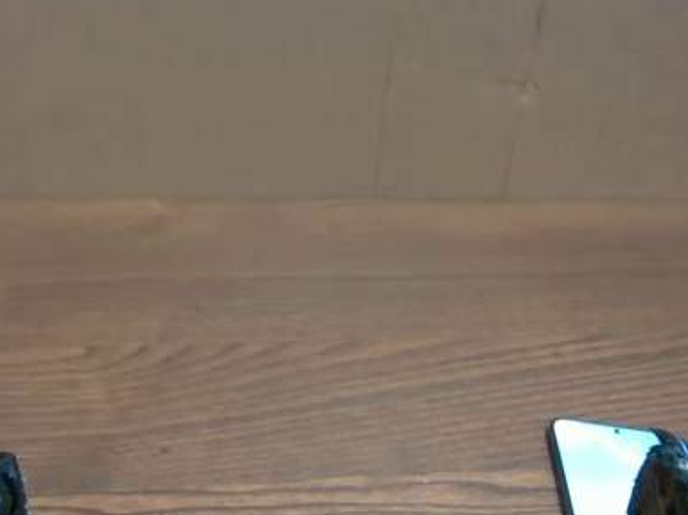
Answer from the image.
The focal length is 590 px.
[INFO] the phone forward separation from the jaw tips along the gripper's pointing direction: 17.7 cm
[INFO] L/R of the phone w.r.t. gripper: right
